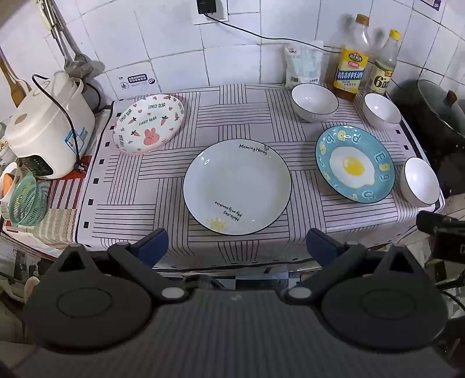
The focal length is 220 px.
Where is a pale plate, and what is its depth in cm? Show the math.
Location: (238, 185)
Endpoints: (183, 187), (291, 187)
Size in pixels = 291 - 183 = 108 px
Physical size ~ 20.8 cm
Depth = focal length * physical size / size in pixels = 220 * 20.8 / 108 = 42.4 cm
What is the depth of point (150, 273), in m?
0.07
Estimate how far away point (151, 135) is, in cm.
51.8
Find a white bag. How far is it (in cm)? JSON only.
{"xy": [302, 59], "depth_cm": 48.7}
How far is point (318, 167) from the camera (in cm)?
41.4
